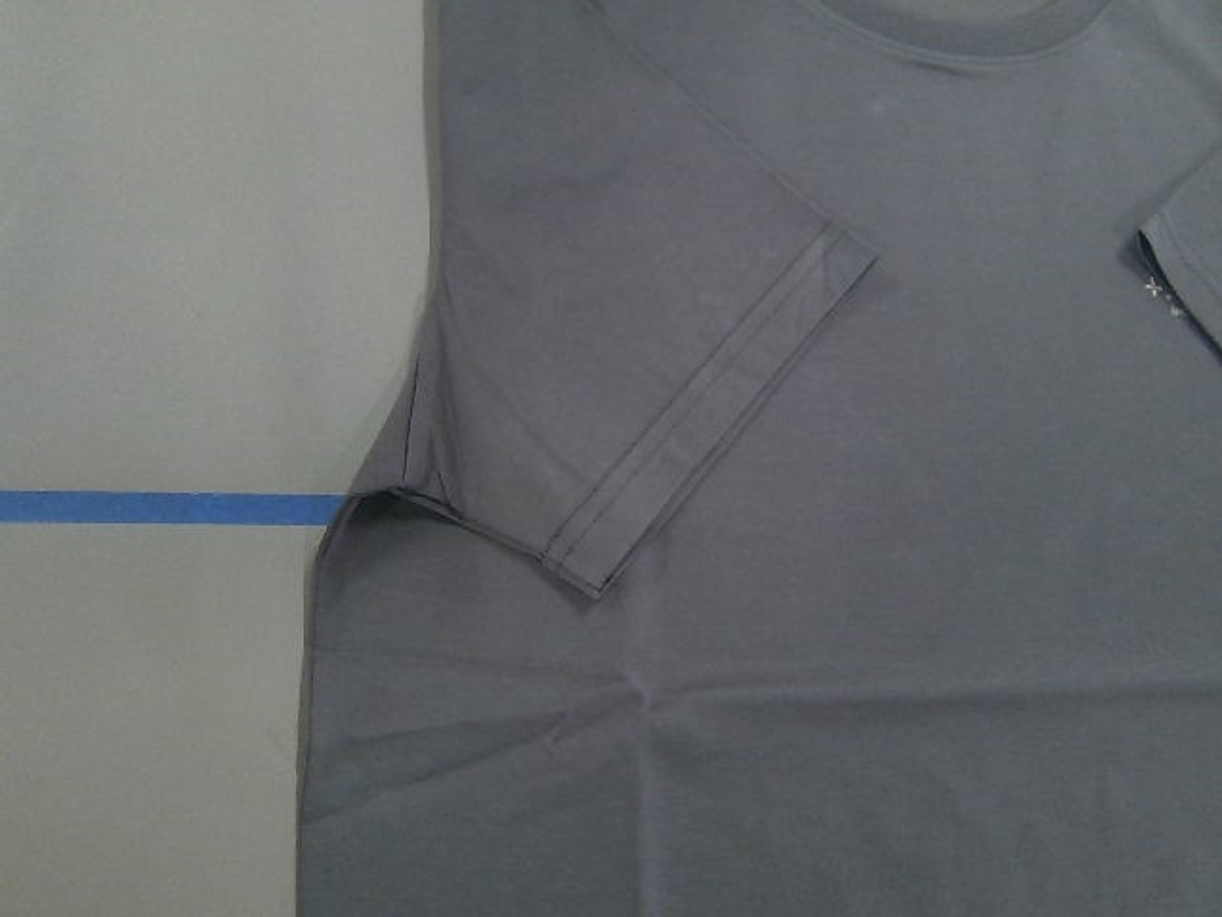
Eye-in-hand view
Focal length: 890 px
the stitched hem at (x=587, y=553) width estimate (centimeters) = 2.5
